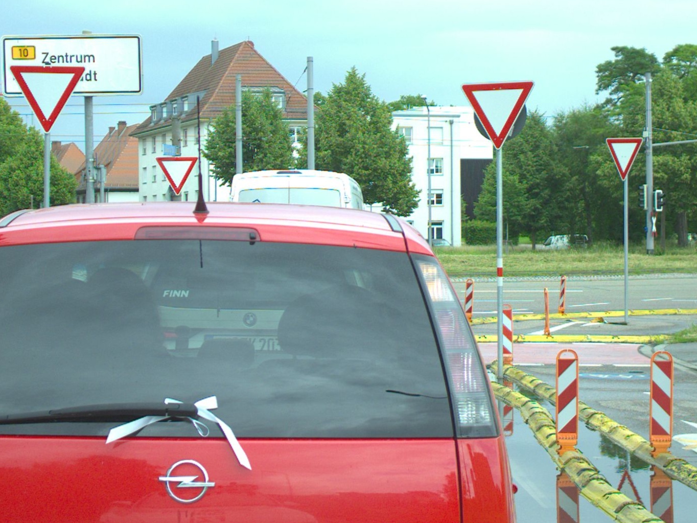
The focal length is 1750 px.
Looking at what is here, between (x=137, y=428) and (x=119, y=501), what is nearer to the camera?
(x=119, y=501)

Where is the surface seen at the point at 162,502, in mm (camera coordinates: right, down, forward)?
(-416, 535, 3897)

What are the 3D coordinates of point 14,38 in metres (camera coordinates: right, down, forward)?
(-4.34, -2.88, 22.68)

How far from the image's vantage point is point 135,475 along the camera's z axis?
12.8 ft

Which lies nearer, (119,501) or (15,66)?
(119,501)

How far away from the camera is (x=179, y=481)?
3.90m

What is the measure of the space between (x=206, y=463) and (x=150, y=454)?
13cm

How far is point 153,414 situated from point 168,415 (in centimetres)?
4

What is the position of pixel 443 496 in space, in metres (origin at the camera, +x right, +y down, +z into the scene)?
(0.22, 0.53, 3.97)

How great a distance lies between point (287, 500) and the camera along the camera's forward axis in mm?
3939

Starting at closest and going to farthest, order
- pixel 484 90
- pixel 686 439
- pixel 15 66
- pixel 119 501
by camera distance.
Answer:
pixel 119 501 → pixel 686 439 → pixel 484 90 → pixel 15 66

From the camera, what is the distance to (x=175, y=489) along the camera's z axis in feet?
12.6

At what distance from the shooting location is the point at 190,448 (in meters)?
3.90

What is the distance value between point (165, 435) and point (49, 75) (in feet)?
50.9

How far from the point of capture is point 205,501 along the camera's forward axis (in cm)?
391

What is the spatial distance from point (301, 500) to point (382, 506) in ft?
0.61

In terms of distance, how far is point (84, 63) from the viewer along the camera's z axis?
23.1m

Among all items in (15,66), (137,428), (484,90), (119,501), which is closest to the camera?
(119,501)

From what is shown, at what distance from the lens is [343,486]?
3.93m

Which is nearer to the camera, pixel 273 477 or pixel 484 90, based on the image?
pixel 273 477

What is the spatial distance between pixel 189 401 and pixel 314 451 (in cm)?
36

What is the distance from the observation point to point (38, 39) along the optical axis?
22996 mm

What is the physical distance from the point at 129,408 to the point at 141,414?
0.05 metres
